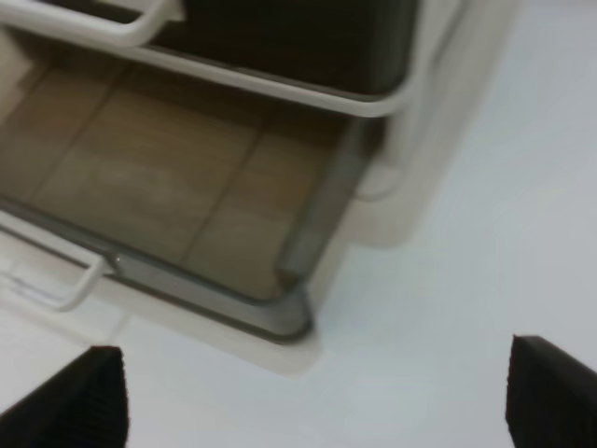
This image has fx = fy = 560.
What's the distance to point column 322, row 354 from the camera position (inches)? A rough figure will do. About 13 inches from the camera.
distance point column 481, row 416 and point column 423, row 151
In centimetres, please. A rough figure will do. Close to 17 centimetres.
